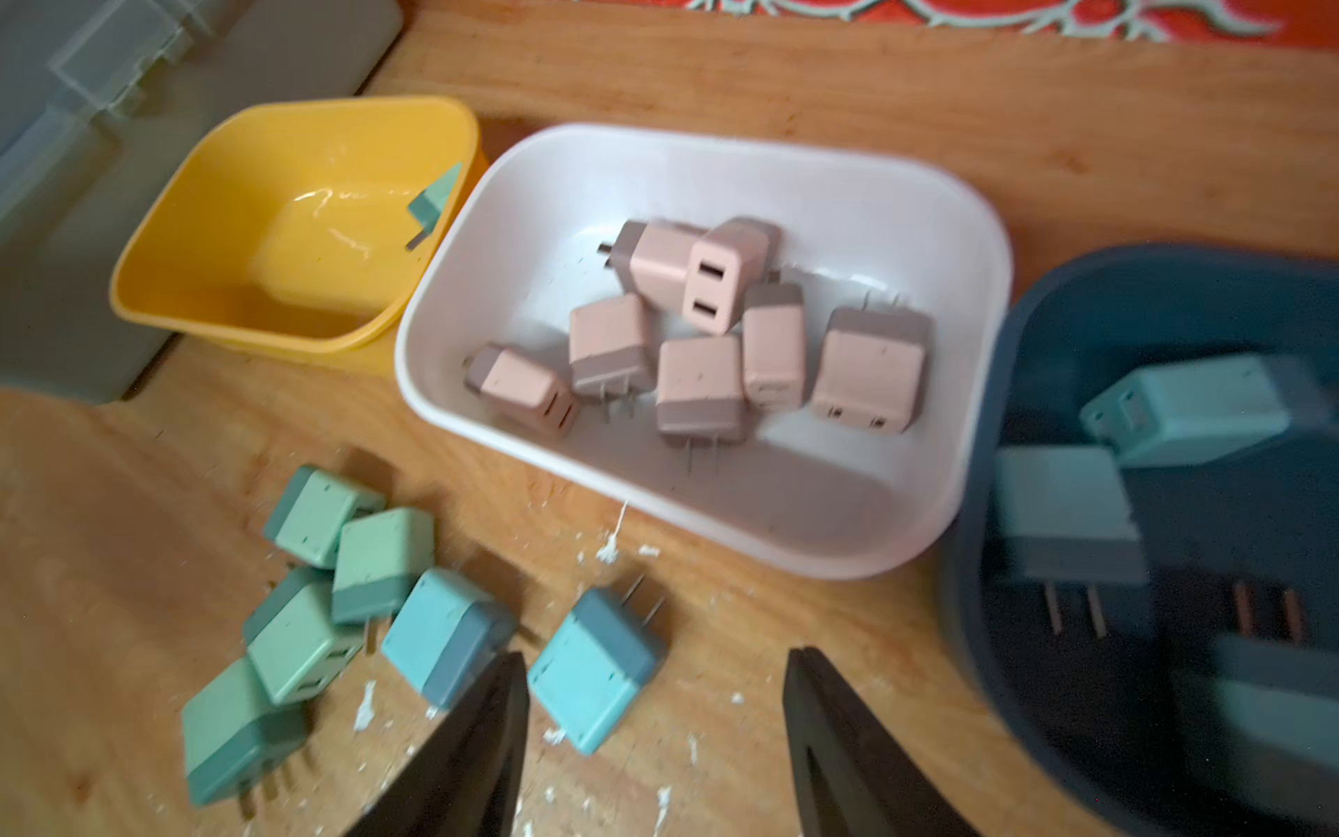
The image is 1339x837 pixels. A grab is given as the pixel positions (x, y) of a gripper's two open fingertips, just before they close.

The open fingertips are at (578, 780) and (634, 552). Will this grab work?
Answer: No

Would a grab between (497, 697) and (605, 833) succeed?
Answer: No

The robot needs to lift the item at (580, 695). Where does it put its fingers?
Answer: [[569, 594], [668, 709]]

